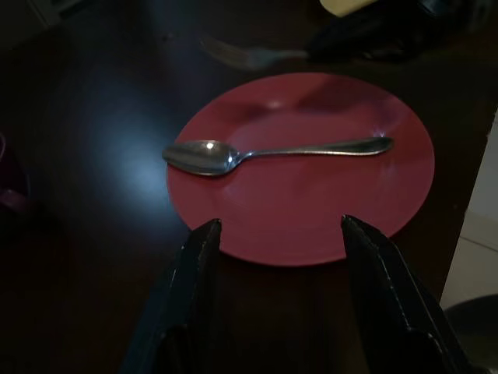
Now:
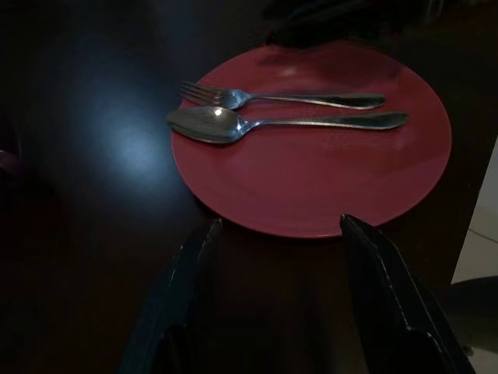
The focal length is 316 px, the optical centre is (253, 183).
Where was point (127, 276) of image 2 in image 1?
[123, 307]
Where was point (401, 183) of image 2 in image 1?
[387, 208]
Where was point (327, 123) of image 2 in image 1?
[315, 151]
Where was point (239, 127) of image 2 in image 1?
[230, 159]
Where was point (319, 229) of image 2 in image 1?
[306, 256]
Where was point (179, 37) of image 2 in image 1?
[178, 74]
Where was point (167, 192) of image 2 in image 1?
[163, 223]
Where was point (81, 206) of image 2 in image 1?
[83, 240]
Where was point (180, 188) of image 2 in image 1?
[176, 220]
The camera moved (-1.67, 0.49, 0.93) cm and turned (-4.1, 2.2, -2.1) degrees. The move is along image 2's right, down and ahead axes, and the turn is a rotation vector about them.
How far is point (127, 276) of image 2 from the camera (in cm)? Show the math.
Match in image 1: (123, 307)
Lens distortion: small
Corrected for the turn = (123, 307) rotated by (4.1, -2.2, 2.1) degrees = (108, 278)
Disparity in x = 108 - 127 = -19 px
Pixels from centre = 108 - 253 = -145 px
Depth = (focal length * move right - pixels from centre * move ahead) / disparity = (316 * (-1.67) - (-145) * 0.93) / (-19) = (-527.72 - (-134.85)) / (-19) = -392.87 / (-19) = 20.7 cm
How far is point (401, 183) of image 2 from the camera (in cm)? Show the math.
Match in image 1: (387, 208)
Lens distortion: small
Corrected for the turn = (387, 208) rotated by (4.1, -2.2, 2.1) degrees = (372, 190)
Disparity in x = 372 - 401 = -29 px
Pixels from centre = 372 - 253 = 119 px
Depth = (focal length * move right - pixels from centre * move ahead) / disparity = (316 * (-1.67) - 119 * 0.93) / (-29) = (-527.72 - 110.67) / (-29) = -638.39 / (-29) = 22.0 cm
